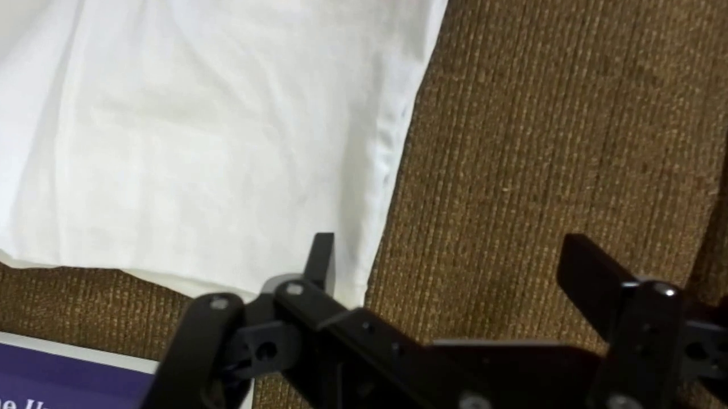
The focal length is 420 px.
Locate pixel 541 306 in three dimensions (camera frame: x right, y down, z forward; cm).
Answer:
(7.8, 4.5, 18.6)

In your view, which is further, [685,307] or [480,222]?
[480,222]

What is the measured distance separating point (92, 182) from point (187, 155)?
1.71 inches

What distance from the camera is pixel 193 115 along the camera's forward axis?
6.92 inches

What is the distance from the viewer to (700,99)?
0.183m

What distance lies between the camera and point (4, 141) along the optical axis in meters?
0.184

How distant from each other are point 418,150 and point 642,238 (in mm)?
106

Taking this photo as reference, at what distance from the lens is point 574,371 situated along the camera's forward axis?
0.087m

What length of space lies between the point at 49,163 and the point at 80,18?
64mm

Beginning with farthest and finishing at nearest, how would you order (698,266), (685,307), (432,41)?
(698,266), (432,41), (685,307)

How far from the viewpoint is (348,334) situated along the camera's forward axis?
0.292 ft

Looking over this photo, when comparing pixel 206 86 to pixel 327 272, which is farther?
pixel 206 86

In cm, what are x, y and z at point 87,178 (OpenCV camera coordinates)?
(-12.0, -1.2, 18.0)

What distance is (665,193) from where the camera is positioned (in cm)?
18.3

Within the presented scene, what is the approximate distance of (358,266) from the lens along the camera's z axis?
169mm

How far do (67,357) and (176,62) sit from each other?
5.82 inches

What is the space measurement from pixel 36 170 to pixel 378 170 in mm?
148

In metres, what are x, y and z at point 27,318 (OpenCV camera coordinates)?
(-0.170, 0.056, 0.210)

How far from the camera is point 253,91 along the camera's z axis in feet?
0.567

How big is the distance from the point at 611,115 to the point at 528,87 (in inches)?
1.47

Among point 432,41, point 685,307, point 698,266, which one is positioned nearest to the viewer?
point 685,307

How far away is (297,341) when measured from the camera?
4.54 inches

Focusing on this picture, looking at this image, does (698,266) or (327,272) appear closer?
(327,272)
